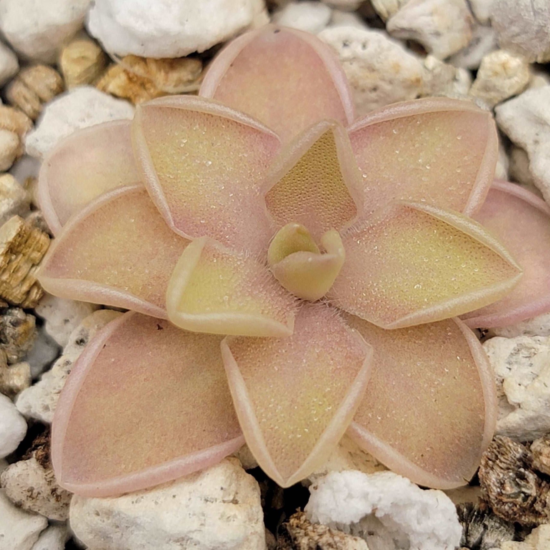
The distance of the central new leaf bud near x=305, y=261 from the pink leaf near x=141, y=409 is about 0.016 meters.
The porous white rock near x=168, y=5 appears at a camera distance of 0.081 meters.
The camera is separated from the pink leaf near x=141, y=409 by 0.071 meters.
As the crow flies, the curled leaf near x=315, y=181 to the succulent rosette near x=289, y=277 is 0.008 meters.
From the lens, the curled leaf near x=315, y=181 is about 0.075 meters away.
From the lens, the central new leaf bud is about 0.070 meters away.
